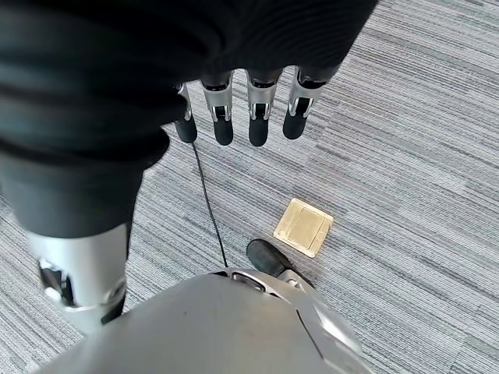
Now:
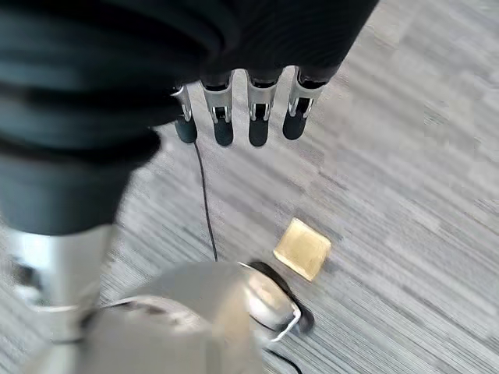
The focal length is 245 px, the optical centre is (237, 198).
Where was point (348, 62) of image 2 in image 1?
hidden
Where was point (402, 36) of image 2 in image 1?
out of view
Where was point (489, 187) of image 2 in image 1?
out of view
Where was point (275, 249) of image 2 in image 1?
[275, 230]
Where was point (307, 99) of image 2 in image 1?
on the gripper
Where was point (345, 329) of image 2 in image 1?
[355, 305]
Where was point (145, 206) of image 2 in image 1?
[151, 202]
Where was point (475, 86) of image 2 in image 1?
out of view
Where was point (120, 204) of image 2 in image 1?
on the gripper
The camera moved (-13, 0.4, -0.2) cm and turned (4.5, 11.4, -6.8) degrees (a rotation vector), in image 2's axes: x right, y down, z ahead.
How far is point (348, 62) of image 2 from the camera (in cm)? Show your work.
Match in image 1: hidden, so can't triangulate
Estimated depth ≈ 68.0 cm
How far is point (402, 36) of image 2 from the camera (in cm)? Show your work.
Match in image 1: out of view, so can't triangulate
Estimated depth ≈ 68.4 cm
